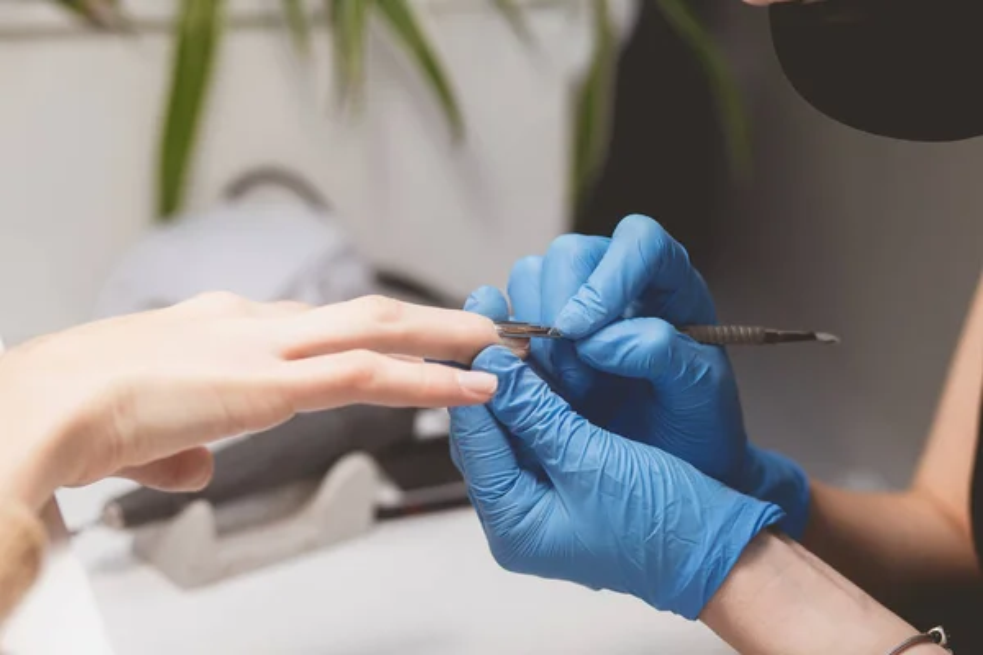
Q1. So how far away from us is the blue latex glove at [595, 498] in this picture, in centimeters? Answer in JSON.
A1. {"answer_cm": 50.5}

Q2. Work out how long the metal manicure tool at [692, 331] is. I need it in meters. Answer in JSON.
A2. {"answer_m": 0.124}

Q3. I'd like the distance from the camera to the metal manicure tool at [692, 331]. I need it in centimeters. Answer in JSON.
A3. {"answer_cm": 54.7}

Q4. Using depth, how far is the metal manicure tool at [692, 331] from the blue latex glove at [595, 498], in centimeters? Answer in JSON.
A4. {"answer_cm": 7.9}

